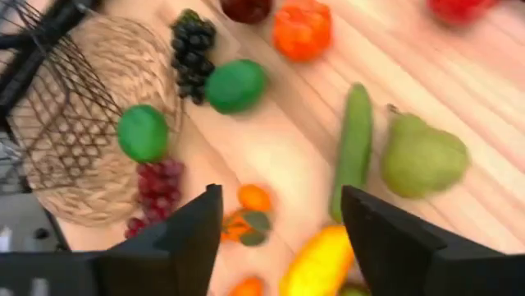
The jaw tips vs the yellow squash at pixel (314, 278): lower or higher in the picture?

The jaw tips are higher in the picture.

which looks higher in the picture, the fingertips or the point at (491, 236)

The fingertips are higher in the picture.

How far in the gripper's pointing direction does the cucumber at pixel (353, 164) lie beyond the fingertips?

Approx. 18.5 cm.

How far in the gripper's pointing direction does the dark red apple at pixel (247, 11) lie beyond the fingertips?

Approx. 29.8 cm.

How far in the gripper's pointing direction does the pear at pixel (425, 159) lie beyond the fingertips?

Approx. 13.5 cm.

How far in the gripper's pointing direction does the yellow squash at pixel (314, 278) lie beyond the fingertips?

Approx. 12.7 cm.

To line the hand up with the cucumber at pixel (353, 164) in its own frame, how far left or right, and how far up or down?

Move 9.6 cm right and 6.6 cm down.

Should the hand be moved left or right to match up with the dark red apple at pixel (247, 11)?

My answer: left.

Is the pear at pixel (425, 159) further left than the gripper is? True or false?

False

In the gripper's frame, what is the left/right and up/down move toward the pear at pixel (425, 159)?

Shift 14.6 cm right and 4.1 cm down.

